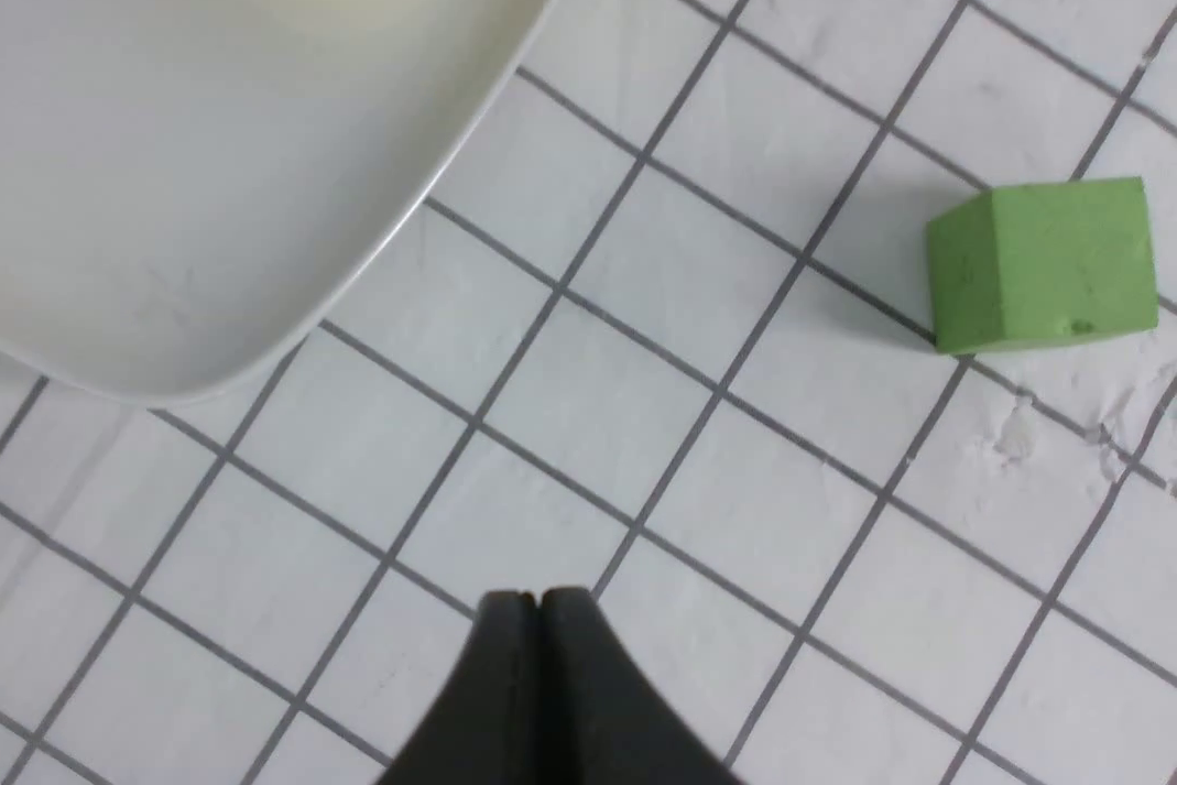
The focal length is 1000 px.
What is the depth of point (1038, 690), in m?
0.25
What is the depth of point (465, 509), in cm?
25.2
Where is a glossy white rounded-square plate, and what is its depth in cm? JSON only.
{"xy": [117, 170], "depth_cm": 24.7}
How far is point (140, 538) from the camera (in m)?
0.25
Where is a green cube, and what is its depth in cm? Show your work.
Position in the image: (1042, 276)
Edge pixels: (1033, 185), (1049, 345)
Apparent span = √((1049 − 1033)² + (345 − 185)²) = 161 px
True span ≈ 3.6 cm
Distance from the camera = focal length × true span ÷ apparent span = 1000 × 3.6 ÷ 161 = 22.4 cm
